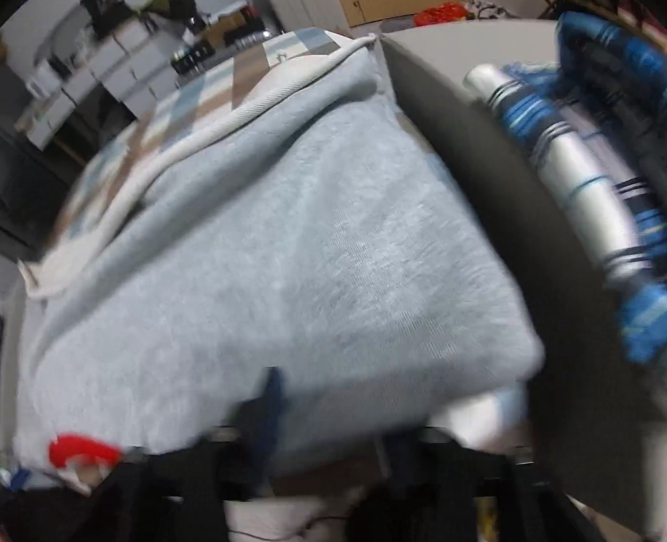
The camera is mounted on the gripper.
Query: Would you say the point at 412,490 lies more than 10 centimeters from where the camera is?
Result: no
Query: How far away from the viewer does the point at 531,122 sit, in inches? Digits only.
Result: 4.1
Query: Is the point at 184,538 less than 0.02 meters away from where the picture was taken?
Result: no
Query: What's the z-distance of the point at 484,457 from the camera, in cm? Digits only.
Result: 7.0
